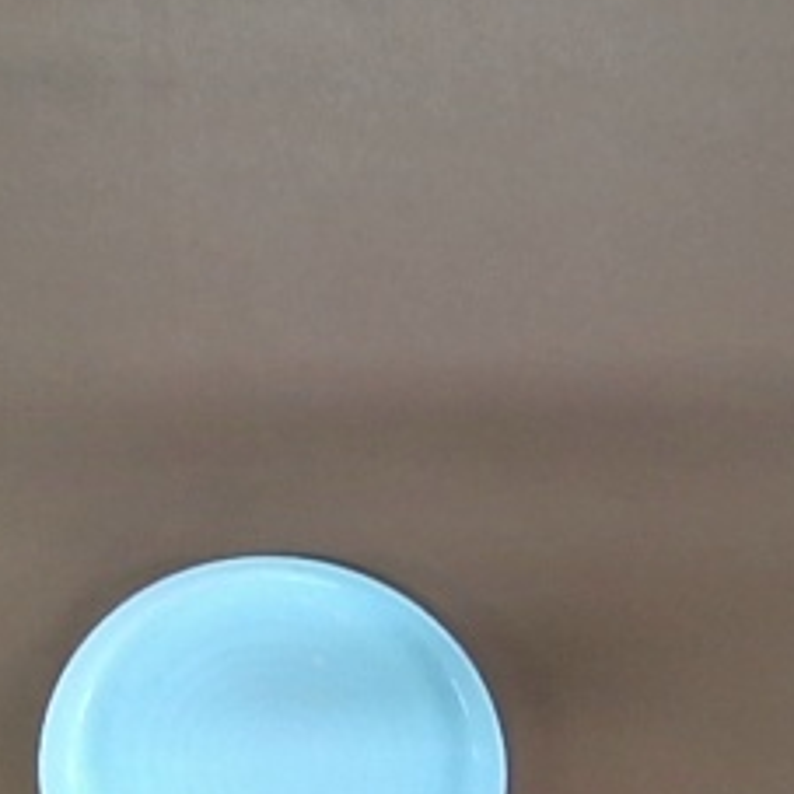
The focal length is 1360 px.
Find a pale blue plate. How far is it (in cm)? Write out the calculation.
Pixel: (271, 771)
Endpoints: (36, 773), (505, 773)
Apparent size = 505 − 36 = 469 px
Real size ≈ 18.9 cm
Distance from the camera = focal length × real size ÷ apparent size = 1360 × 18.9 ÷ 469 = 54.8 cm
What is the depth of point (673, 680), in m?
0.547
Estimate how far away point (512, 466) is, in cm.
52.3
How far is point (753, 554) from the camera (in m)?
0.533
